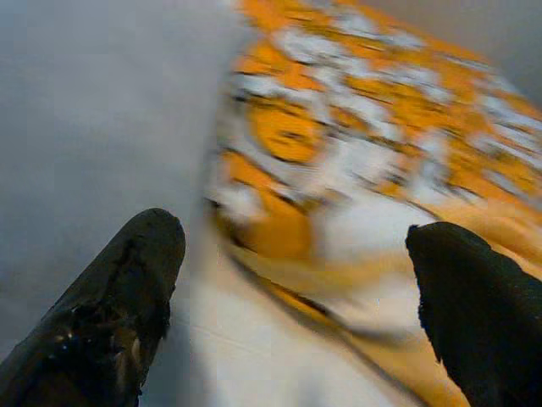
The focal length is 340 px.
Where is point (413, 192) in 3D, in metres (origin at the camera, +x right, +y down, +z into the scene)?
(0.165, -0.009, 0.400)

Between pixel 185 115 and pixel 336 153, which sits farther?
pixel 336 153

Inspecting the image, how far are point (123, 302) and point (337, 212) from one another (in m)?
0.185

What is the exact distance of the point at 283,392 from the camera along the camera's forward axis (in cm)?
23.6

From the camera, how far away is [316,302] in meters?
0.249

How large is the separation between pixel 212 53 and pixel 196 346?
22.4 centimetres

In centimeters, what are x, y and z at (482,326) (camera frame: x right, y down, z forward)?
(4.2, 2.5, 6.9)

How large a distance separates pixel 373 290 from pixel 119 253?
213mm

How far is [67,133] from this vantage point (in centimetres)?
13.8

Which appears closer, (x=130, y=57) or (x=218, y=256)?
(x=130, y=57)

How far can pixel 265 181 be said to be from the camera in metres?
0.351

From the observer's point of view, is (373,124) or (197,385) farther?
(373,124)

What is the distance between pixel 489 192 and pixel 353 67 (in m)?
0.325

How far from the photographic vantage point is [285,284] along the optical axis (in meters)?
0.252

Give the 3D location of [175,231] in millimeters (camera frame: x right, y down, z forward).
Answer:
(-27, 9, 98)

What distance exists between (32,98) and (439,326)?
0.166m

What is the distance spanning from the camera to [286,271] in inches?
9.52

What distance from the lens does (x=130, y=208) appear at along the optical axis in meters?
0.145

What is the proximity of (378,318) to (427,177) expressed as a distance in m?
0.256

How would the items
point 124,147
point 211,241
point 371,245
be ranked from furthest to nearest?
point 211,241, point 371,245, point 124,147

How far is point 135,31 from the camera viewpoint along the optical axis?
0.207 metres

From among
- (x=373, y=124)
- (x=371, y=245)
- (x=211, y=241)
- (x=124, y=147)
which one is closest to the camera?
(x=124, y=147)

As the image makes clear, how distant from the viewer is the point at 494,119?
2.460 feet
